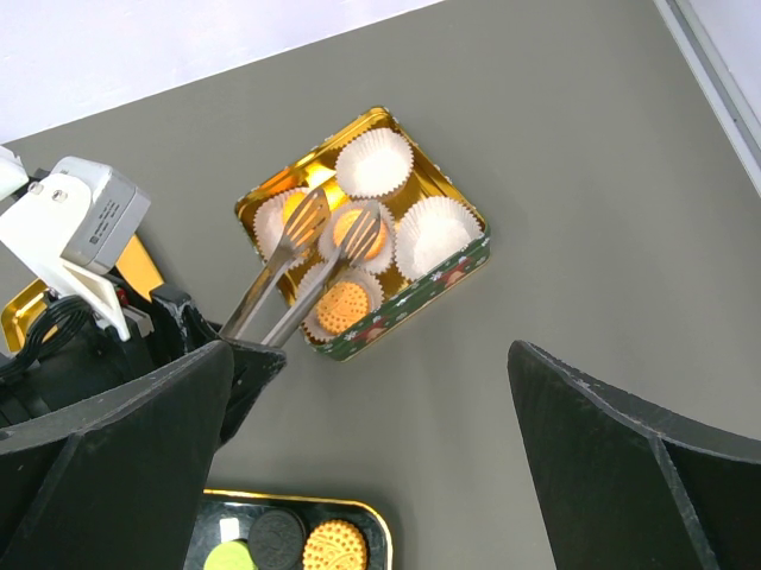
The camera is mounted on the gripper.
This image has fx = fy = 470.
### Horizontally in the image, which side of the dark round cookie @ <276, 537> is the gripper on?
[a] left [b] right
[b]

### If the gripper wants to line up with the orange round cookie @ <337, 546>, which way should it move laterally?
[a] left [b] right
[a]

